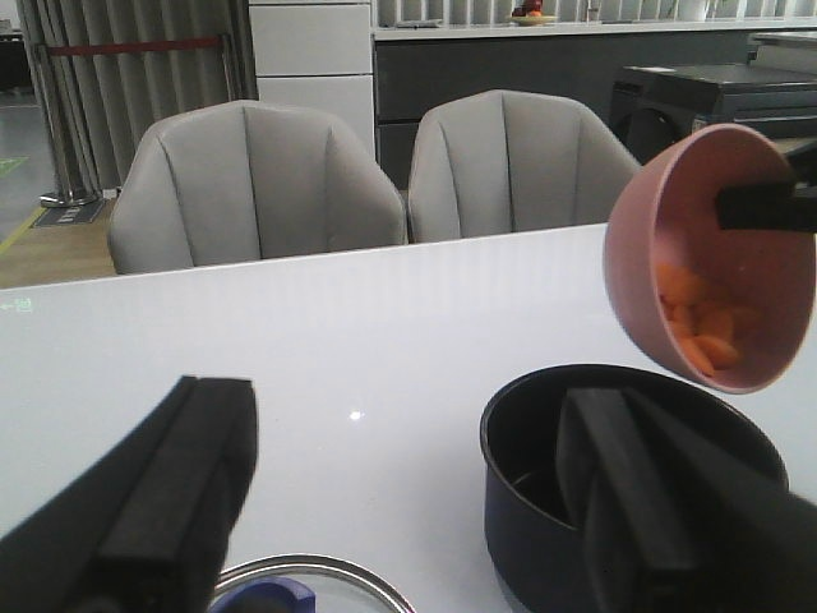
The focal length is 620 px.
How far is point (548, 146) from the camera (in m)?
1.25
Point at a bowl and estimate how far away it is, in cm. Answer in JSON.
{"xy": [679, 233], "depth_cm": 37.0}
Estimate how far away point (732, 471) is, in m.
0.08
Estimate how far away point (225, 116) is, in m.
1.13
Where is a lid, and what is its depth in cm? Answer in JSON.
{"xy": [347, 588], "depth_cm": 38.4}
